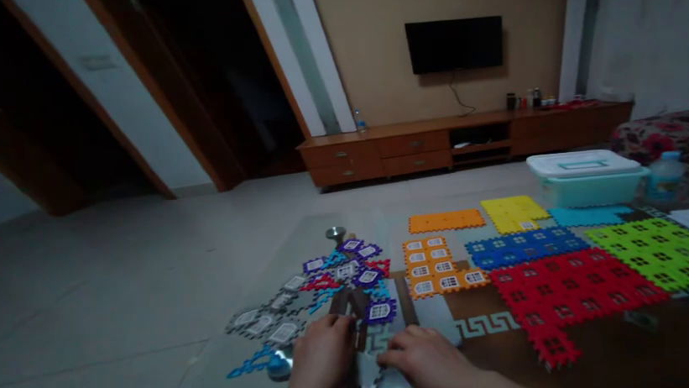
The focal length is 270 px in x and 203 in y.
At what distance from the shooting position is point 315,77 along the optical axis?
1.94 metres

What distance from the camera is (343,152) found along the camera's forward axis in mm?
1864

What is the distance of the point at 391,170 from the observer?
2.00 metres

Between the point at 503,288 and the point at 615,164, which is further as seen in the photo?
the point at 615,164

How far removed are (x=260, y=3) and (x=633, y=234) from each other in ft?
7.53

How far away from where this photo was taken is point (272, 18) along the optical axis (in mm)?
1709

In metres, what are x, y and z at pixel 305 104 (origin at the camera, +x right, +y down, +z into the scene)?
(-0.276, -0.875, 2.085)

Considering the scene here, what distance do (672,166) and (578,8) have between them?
86.57 inches

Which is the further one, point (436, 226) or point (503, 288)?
point (436, 226)

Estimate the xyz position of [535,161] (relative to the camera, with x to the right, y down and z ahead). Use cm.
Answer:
(53.3, -11.8, 63.7)

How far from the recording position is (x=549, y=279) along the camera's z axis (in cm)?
40.6

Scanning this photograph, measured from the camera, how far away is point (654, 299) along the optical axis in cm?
30.2

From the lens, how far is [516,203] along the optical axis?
25.77 inches

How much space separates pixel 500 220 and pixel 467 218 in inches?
3.38

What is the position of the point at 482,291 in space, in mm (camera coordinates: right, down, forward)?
(389, 381, 725)

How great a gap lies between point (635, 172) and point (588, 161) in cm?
11.0

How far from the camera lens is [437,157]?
1890 millimetres

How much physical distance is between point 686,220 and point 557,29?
3.67 metres

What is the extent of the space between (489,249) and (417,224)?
0.21 m

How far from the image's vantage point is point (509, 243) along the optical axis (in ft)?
1.71
